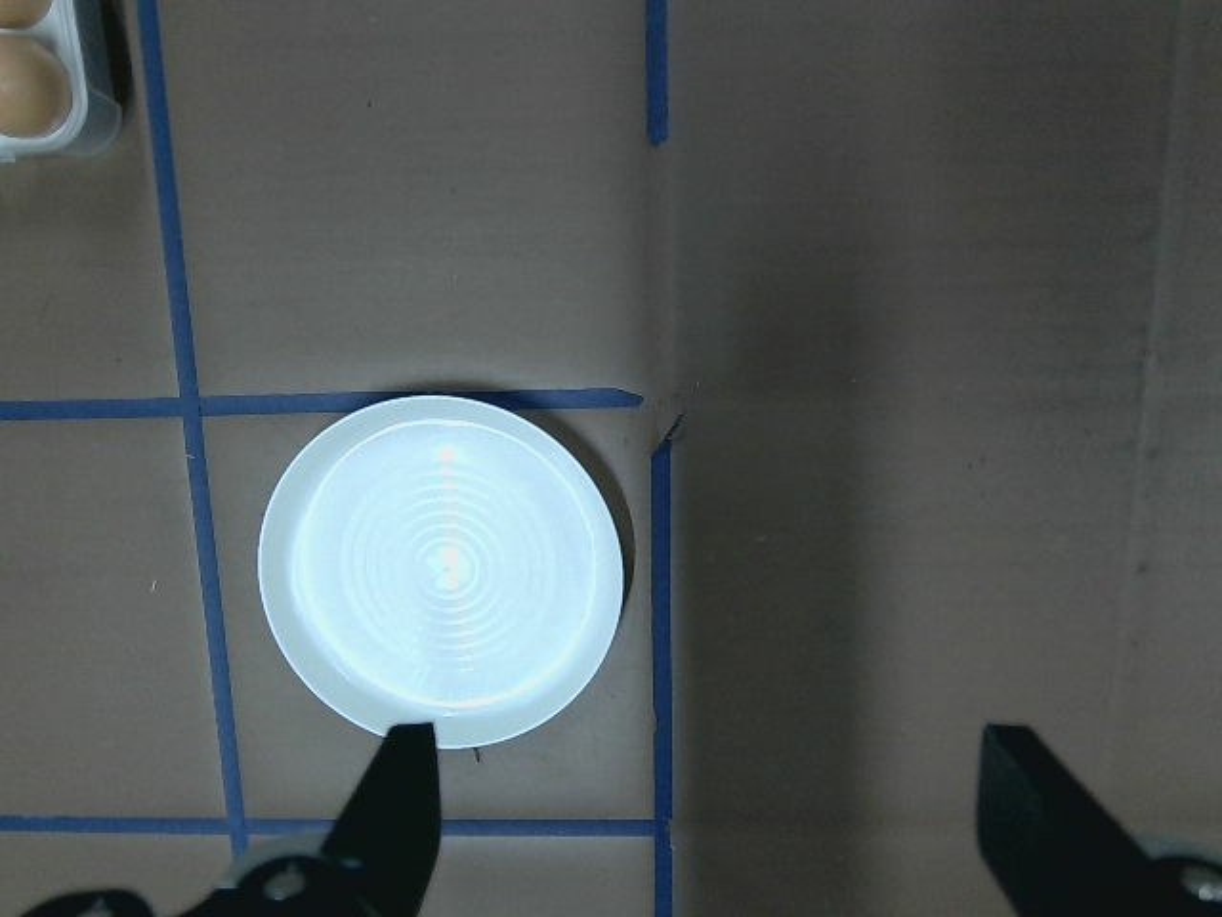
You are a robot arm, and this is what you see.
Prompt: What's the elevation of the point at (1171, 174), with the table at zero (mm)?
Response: 0

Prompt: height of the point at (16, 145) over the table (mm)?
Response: 35

